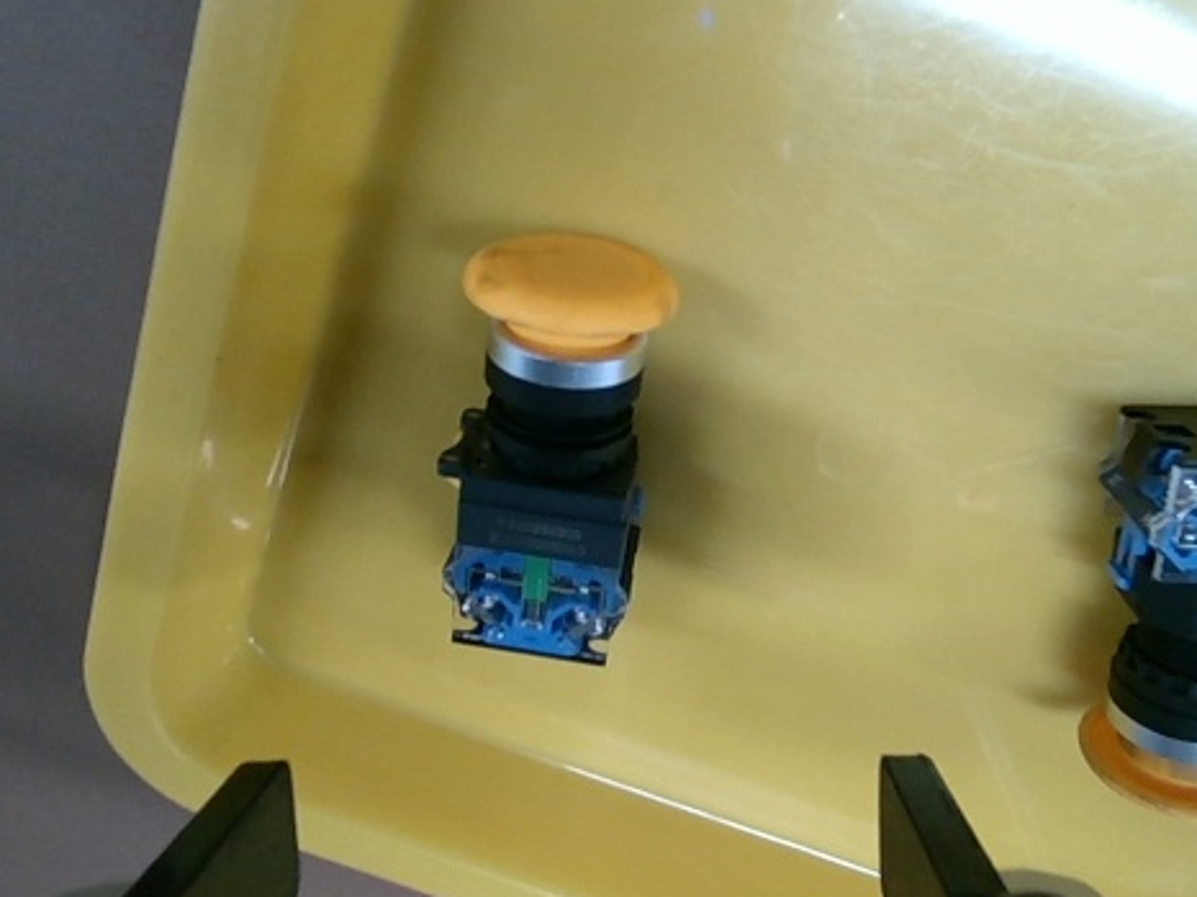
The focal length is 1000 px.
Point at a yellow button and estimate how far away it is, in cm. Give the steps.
Pixel: (576, 294)
Opposite edges: (468, 295), (676, 295)
Apparent size = 676 - 468 = 208 px
Real size: about 3.7 cm
Depth = focal length * real size / apparent size = 1000 * 3.7 / 208 = 17.8 cm
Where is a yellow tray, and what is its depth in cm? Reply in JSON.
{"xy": [1015, 114], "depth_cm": 18.3}
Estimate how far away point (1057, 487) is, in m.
0.21
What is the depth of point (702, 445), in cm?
20.7
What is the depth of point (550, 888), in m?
0.22
